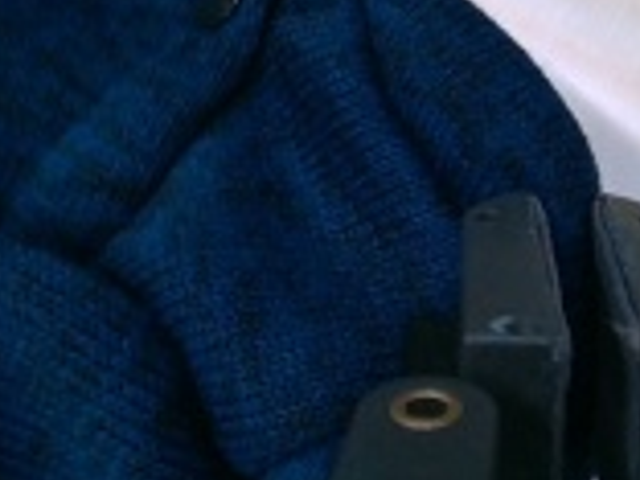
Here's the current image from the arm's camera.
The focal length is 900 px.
Input: Range to point 334,391?
Output: about 9.4 centimeters
Input: Estimate the true distance between point 375,317 and point 125,326.
Output: about 2.8 centimeters
Input: Would point 375,317 be more than 7.5 centimeters from the camera in this shot? Reply YES or NO.
Output: YES
